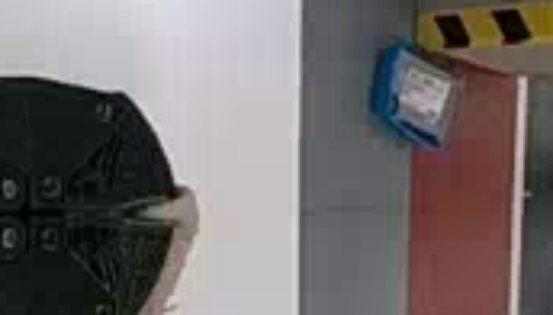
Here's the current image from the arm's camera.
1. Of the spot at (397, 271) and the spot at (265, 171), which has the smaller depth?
I'd say the spot at (265, 171).
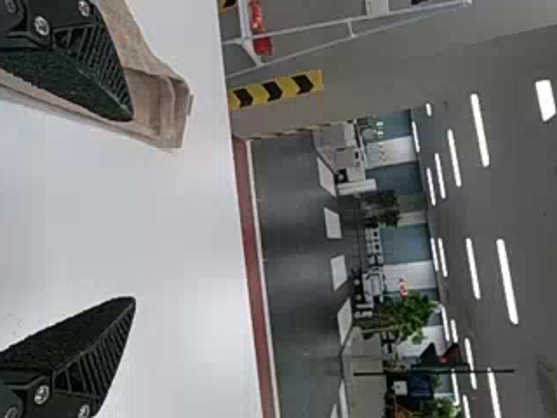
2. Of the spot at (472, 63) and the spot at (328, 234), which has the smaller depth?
I'd say the spot at (472, 63).
